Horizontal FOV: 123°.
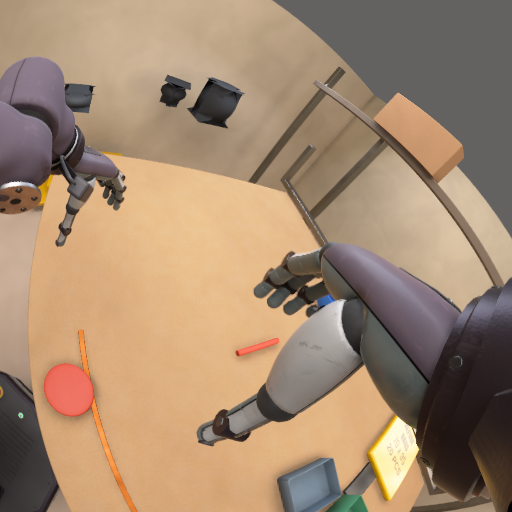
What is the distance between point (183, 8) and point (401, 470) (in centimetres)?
260.7

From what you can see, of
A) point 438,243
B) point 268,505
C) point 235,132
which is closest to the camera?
point 268,505

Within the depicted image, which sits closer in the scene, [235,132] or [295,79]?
[295,79]

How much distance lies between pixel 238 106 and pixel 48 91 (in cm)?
196.7

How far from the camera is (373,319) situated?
0.220ft

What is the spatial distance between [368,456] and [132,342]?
0.784 metres

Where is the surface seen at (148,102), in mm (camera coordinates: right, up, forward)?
(-803, 1146, 1395)

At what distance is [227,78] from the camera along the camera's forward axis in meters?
1.465

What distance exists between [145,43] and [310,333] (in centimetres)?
184.9

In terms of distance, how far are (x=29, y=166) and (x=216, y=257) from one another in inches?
23.97

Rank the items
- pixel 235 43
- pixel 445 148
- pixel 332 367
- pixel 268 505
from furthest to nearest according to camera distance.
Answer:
pixel 235 43
pixel 445 148
pixel 268 505
pixel 332 367

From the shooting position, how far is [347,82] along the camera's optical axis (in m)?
1.759

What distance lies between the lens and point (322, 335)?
0.078 metres

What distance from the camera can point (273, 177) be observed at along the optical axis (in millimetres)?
2641

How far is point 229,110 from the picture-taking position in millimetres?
1243

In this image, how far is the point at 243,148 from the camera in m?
2.139

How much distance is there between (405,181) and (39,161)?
2.365 meters

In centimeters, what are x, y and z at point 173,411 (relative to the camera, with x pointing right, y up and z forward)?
(-16.5, -31.0, 38.6)

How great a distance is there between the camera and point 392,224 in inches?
76.13

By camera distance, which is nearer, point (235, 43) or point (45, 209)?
point (45, 209)

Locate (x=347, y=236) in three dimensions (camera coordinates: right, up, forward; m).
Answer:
(0.937, 0.200, 2.311)

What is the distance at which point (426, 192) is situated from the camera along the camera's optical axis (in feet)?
5.453
